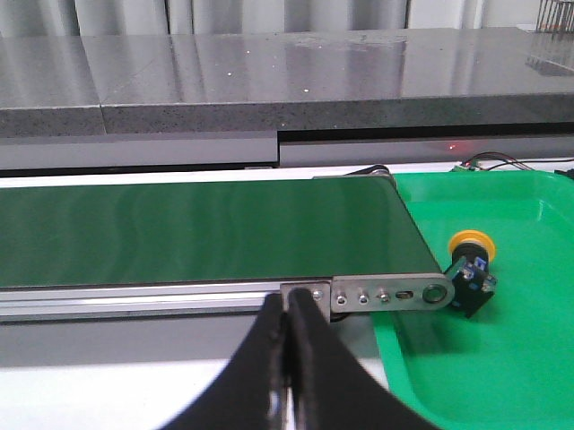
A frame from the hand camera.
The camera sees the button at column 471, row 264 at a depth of 13 inches.
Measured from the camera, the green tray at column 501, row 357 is 12 inches away.
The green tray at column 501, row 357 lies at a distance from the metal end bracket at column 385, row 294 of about 4 inches.
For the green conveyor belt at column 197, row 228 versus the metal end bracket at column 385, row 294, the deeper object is the green conveyor belt.
